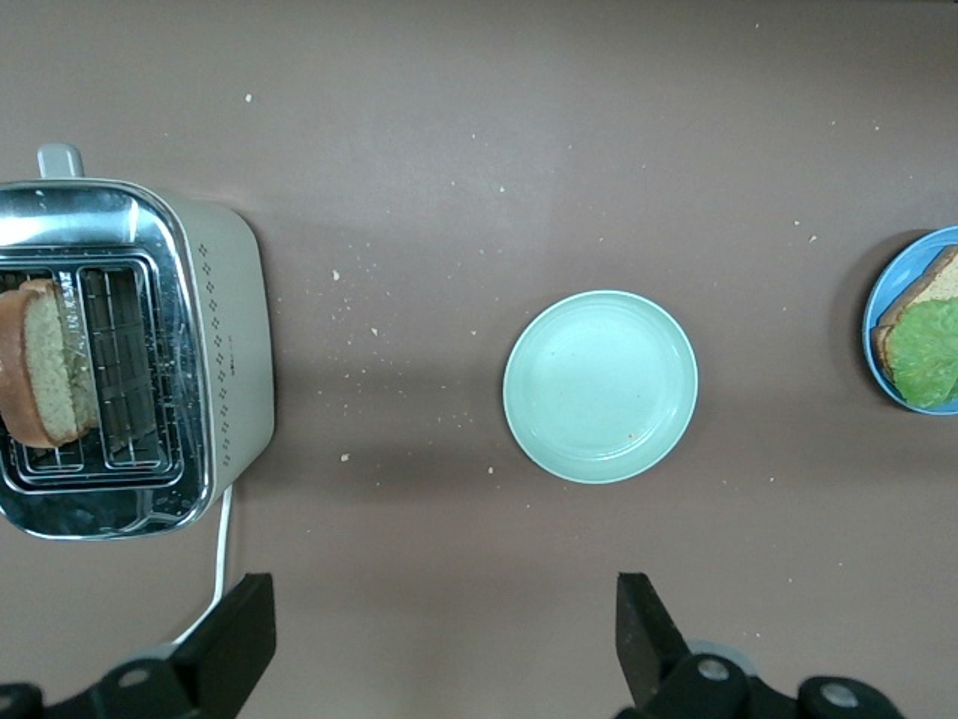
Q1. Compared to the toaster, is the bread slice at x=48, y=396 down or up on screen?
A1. down

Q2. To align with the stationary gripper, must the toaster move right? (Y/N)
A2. Y

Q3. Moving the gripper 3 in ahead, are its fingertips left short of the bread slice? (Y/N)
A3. Y

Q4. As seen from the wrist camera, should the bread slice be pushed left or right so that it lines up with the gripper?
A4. right

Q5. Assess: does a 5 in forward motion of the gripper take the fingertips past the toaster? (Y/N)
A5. N

